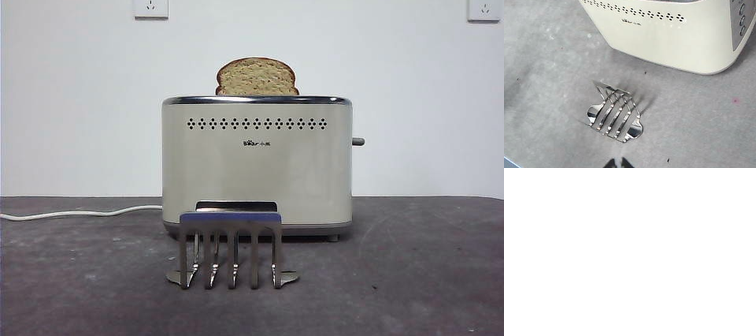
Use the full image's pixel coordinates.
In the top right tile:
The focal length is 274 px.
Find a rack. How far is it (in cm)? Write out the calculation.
Position in the image: (614, 116)
Endpoints: (609, 136), (624, 90)
Size in pixels = √((624 − 609)² + (136 − 90)²) = 48 px
Actual size ≈ 8.2 cm
Distance = focal length × actual size / size in pixels = 274 × 8.2 / 48 = 46.8 cm
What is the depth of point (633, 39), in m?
0.43
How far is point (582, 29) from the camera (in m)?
0.60
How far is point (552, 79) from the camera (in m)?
0.58
